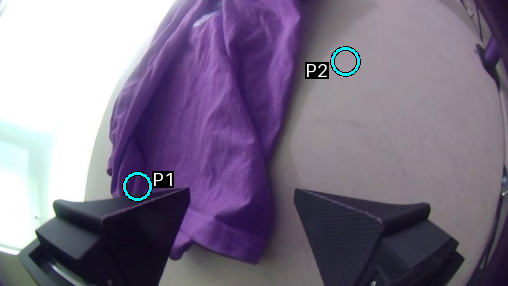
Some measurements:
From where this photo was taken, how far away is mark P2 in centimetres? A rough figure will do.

14 centimetres

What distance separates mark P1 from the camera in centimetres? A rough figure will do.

22 centimetres

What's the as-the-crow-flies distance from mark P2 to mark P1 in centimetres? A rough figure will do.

29 centimetres

